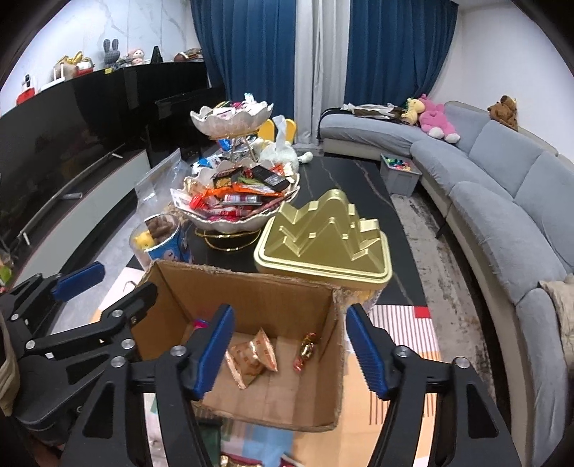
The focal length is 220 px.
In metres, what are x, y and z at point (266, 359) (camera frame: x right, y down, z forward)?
(-0.032, 0.150, 0.269)

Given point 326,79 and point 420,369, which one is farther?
point 326,79

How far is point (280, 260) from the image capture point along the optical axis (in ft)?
1.034

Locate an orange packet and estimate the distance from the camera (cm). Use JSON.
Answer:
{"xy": [251, 357], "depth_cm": 26.8}

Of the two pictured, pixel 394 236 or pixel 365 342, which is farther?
pixel 394 236

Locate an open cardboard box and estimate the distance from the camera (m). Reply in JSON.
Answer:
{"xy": [251, 291], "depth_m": 0.254}

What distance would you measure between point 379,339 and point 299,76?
2.532 metres

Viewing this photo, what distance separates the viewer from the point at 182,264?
0.248 m

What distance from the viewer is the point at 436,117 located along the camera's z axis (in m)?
1.496

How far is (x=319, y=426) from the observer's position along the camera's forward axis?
0.125 m

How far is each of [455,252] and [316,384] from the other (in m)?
1.225

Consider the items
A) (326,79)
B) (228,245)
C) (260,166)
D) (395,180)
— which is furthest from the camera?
(326,79)

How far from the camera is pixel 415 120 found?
1.715 meters

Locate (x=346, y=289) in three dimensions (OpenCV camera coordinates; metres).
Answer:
(0.085, 0.062, 0.321)

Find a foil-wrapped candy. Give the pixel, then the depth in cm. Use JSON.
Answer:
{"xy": [305, 350], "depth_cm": 30.2}

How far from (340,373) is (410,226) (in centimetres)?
128.7

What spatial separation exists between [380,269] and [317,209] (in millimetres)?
125

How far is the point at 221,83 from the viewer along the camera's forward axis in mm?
1950

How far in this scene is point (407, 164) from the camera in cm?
147.6

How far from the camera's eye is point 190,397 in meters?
0.065
